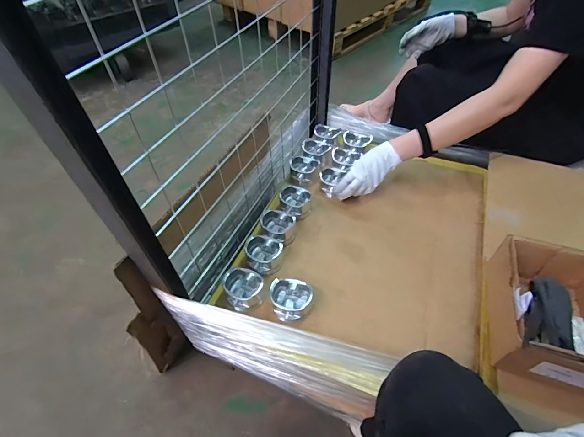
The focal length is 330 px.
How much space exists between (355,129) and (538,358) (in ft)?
2.238

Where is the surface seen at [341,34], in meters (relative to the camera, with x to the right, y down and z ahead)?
(0.268, -1.003, 1.792)

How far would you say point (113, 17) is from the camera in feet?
5.405

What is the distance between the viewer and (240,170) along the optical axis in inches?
25.12

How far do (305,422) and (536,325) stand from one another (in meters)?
0.488

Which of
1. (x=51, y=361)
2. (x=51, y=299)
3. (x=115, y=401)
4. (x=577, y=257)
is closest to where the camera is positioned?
(x=577, y=257)

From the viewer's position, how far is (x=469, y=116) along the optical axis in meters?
0.723

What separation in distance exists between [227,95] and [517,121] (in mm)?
1246

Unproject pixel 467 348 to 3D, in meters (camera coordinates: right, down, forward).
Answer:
(0.297, 0.220, 0.557)

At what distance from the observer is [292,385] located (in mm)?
597

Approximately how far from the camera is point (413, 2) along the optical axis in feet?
7.086

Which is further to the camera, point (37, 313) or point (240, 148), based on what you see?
point (37, 313)

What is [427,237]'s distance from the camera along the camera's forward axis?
2.412 ft

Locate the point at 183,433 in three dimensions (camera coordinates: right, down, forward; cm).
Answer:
(-24.0, 47.6, 73.0)

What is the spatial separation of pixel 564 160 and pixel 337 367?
0.895 m

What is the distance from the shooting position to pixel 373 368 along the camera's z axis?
0.472 m

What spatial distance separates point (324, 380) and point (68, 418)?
2.023 ft

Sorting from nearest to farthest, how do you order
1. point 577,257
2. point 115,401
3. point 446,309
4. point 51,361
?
point 577,257 → point 446,309 → point 115,401 → point 51,361

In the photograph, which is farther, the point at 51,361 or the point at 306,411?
the point at 51,361

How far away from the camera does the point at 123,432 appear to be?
736 mm

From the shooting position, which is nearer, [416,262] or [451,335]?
[451,335]

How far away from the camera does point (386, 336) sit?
1.964 feet

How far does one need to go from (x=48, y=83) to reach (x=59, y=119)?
27mm
